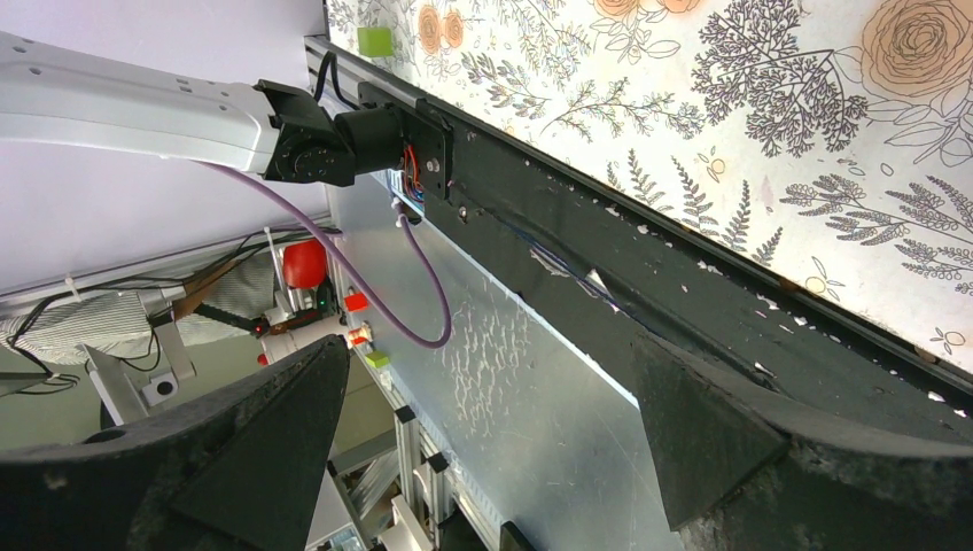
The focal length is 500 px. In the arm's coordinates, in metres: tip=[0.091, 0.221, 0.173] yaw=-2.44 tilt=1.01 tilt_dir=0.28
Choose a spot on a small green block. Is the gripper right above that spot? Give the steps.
Small green block: at (373, 35)
Going straight down, the gripper lands at: (785, 217)
Gap right in the image ≈ -0.417 m
Gap up in the image ≈ 0.060 m
Image right, in the arm's axes = (cos(yaw), sin(yaw)) = (cos(-2.44), sin(-2.44)) = (-0.764, -0.645)
Image up, in the arm's axes = (-sin(yaw), cos(yaw)) = (0.645, -0.764)
Move = gap right × image right + gap up × image up = -0.417 × (-0.764, -0.645) + 0.060 × (0.645, -0.764) = (0.357, 0.223) m
Goal = tip + move = (0.091, 0.221) + (0.357, 0.223) = (0.448, 0.444) m
Distance to move = √(0.357² + 0.223²) = 0.421 m
Lined up (within 0.02 m)? 0.421 ≥ 0.02, so no
